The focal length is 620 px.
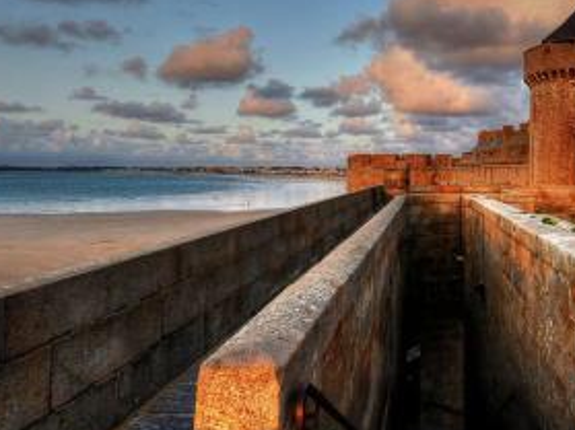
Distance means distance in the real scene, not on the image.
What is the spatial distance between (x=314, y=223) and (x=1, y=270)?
8.86 metres

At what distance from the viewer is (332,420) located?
3.15 m

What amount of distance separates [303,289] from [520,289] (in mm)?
4123

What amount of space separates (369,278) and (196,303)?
1.64m

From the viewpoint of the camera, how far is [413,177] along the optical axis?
1981 centimetres

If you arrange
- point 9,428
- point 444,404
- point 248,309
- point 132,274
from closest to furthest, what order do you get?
point 9,428, point 132,274, point 248,309, point 444,404

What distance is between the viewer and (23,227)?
2802 centimetres

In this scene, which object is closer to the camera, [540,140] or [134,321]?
[134,321]

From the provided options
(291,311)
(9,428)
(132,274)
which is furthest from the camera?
(132,274)

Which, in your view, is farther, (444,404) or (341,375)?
(444,404)

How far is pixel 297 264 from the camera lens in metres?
8.82

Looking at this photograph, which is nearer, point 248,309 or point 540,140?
point 248,309

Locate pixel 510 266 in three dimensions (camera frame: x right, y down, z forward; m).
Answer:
(2.70, 0.62, 7.17)

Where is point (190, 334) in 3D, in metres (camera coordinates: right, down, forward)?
(-0.78, 1.00, 5.49)

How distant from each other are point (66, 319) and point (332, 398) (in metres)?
1.59

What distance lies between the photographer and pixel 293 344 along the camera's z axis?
2.14 m

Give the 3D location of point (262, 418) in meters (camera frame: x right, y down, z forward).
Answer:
(-0.06, 0.59, 1.87)

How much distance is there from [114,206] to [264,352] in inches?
1937

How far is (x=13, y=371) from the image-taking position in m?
3.28

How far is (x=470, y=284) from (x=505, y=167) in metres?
27.1

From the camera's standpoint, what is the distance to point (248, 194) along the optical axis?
77896 mm

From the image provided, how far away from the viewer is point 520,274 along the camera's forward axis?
6.48 metres

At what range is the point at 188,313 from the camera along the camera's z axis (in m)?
5.42
